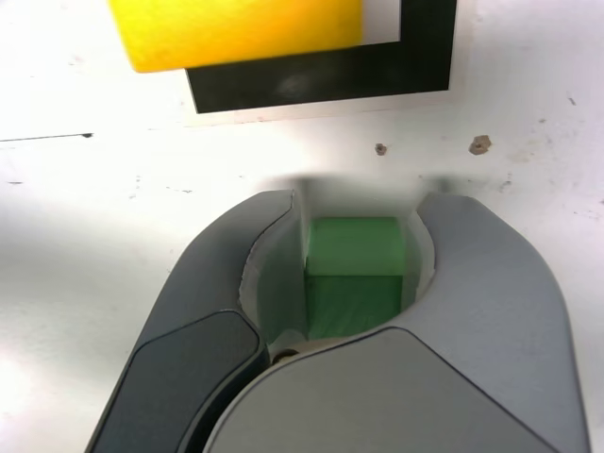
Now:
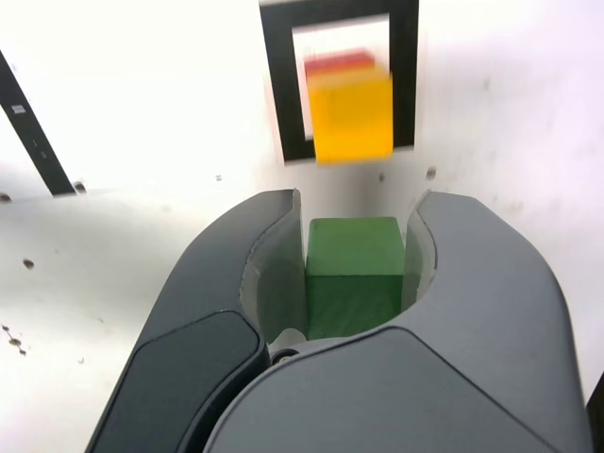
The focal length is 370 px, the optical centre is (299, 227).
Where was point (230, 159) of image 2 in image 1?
[100, 99]
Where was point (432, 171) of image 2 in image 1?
[481, 143]
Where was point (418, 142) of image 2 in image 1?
[458, 76]
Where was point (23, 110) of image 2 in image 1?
out of view
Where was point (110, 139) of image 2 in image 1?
out of view
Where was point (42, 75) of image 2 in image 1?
out of view
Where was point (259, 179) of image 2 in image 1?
[156, 141]
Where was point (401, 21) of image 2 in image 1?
out of view
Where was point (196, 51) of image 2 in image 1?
out of view
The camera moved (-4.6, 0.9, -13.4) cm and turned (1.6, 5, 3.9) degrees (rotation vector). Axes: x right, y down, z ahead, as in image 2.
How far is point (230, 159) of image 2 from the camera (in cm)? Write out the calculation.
Same point in image 1: (100, 99)
Lens distortion: small
Corrected for the turn = (100, 99) rotated by (-1.6, -5, -3.9) degrees = (50, 119)
Disparity in x = 50 - 230 = -180 px
Pixels from centre = 50 - 299 = -249 px
Depth = (focal length × move right - pixels from centre × move ahead) / disparity = (370 × (-4.6) - (-249) × (-13.4)) / (-180) = (-1702 - 3336.6) / (-180) = -5038.6 / (-180) = 28.0 cm
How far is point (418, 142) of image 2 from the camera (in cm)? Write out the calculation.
Same point in image 1: (458, 76)
Lens distortion: small
Corrected for the turn = (458, 76) rotated by (-1.6, -5, -3.9) degrees = (410, 83)
Disparity in y = 83 - 142 = -59 px
Pixels from centre = 83 - 227 = -144 px
Depth = (focal length × move down - pixels from centre × move ahead) / disparity = (370 × 0.9 - (-144) × (-13.4)) / (-59) = (333 - 1929.6) / (-59) = -1596.6 / (-59) = 27.1 cm
